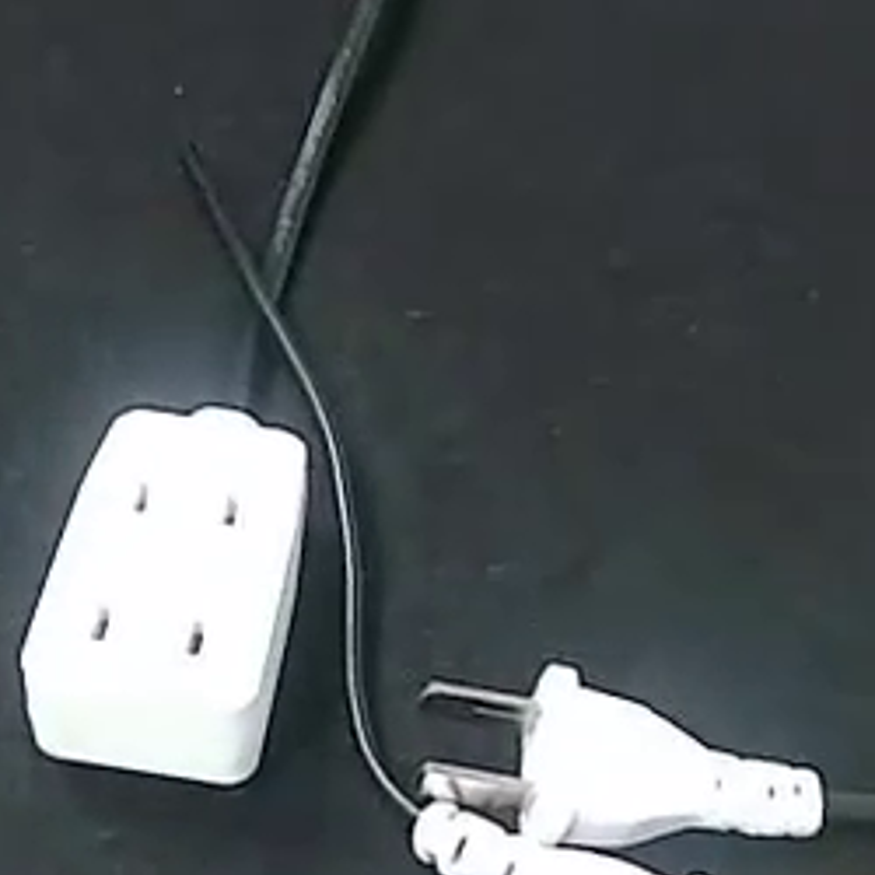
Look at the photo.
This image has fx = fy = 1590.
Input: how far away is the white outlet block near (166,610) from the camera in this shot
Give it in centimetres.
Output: 19.7
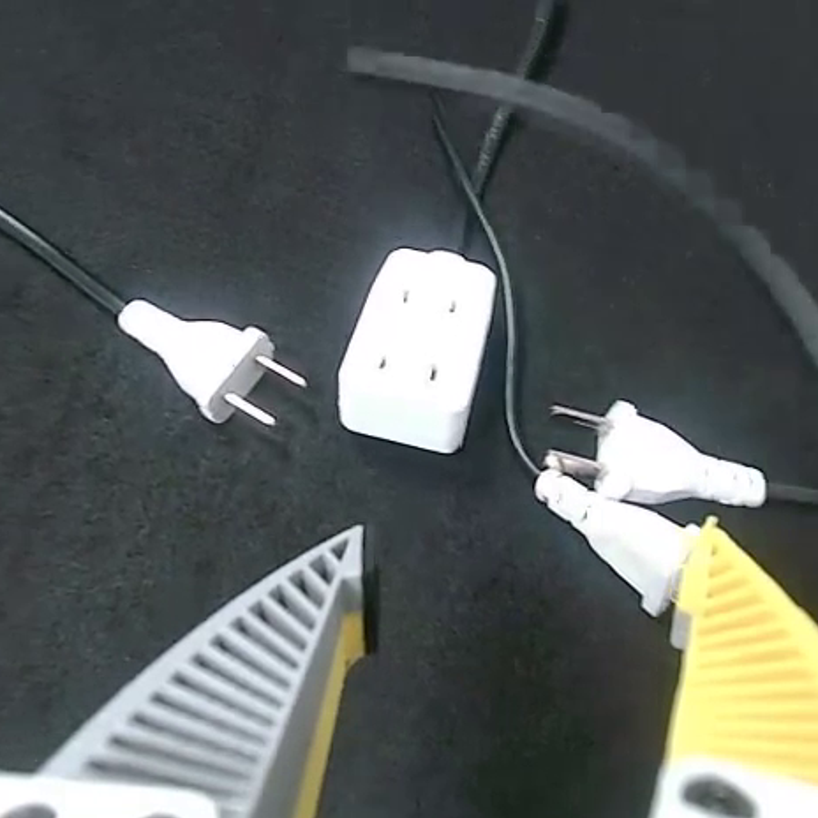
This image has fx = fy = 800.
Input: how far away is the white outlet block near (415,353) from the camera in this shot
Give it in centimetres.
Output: 18.6
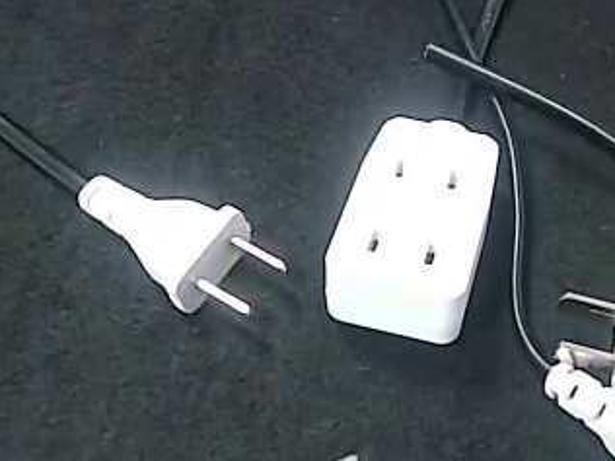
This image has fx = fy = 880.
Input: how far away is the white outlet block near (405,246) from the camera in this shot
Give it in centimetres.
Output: 18.1
